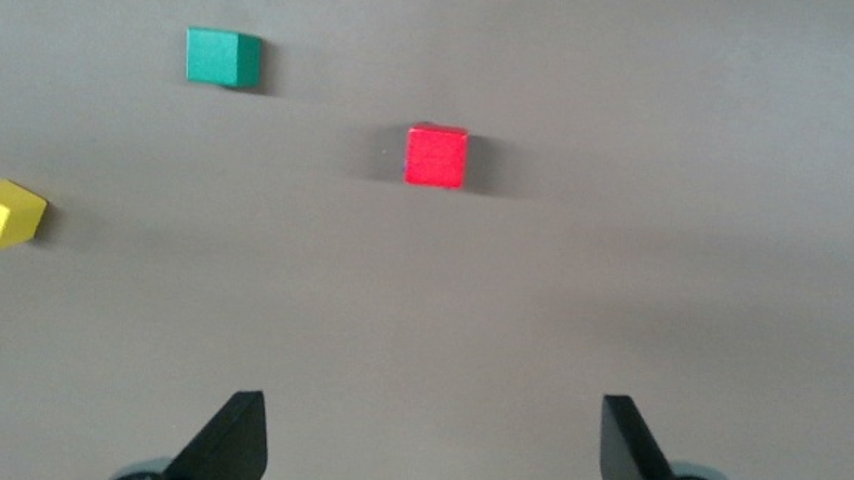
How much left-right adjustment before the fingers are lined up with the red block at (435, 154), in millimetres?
Left by 23 mm.
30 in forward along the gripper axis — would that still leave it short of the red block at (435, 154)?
No.
